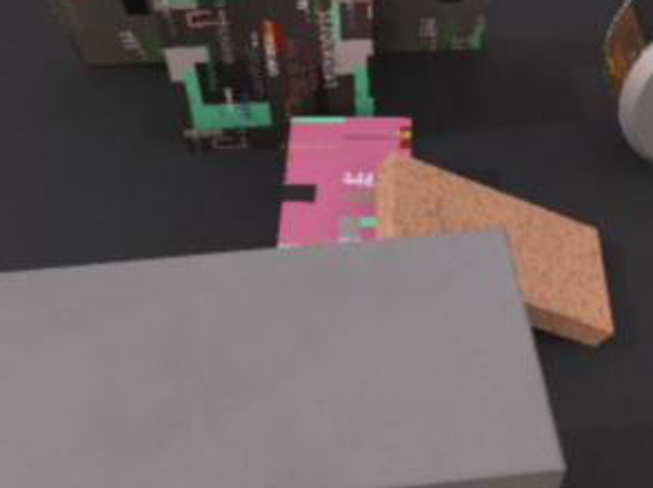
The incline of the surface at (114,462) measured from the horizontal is 0 degrees.
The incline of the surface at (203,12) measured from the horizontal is 90 degrees.
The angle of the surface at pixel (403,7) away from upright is 15 degrees.
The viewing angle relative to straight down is 37 degrees.
